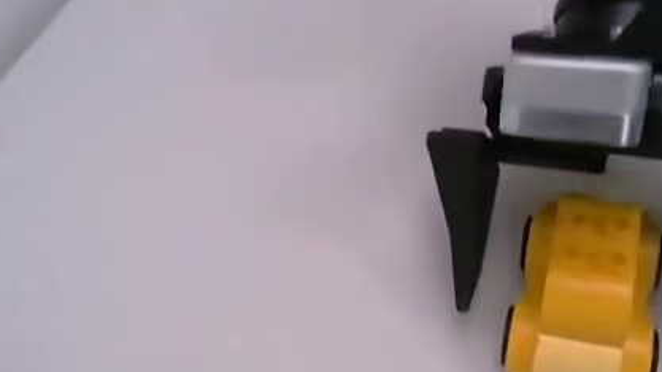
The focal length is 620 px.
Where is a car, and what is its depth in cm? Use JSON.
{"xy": [583, 307], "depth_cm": 23.9}
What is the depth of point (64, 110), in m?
0.423
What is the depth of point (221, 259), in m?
0.332
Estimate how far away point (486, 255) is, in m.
0.308
